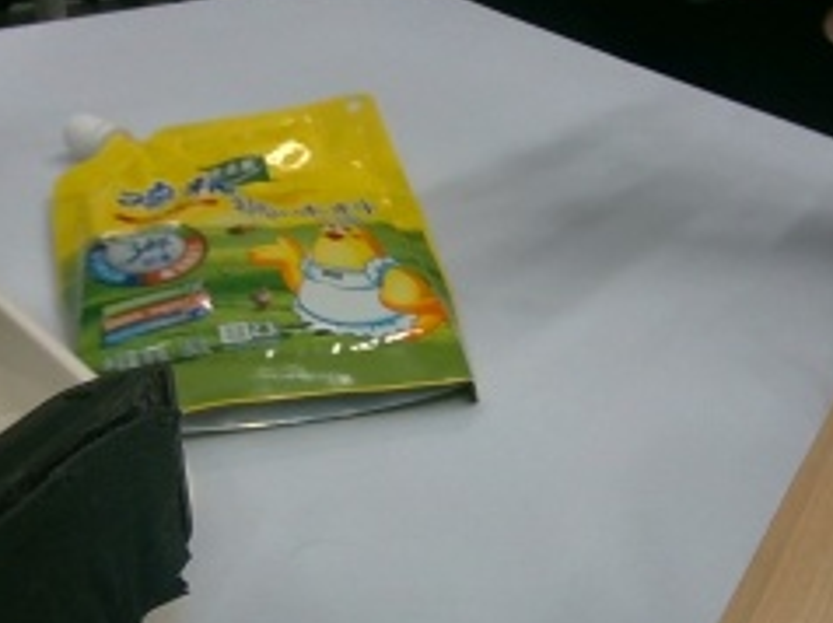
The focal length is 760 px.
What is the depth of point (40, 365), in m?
0.20
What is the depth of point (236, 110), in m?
0.42
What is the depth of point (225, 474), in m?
0.23
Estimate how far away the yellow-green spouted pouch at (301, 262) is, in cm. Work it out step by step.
True size ≈ 14.3 cm
Endpoints: (57, 282), (434, 252)
Size in the image = sqrt((434 - 57)^2 + (282 - 252)^2) = 378 px
Depth = focal length * true size / size in the image = 760 * 14.3 / 378 = 28.8 cm
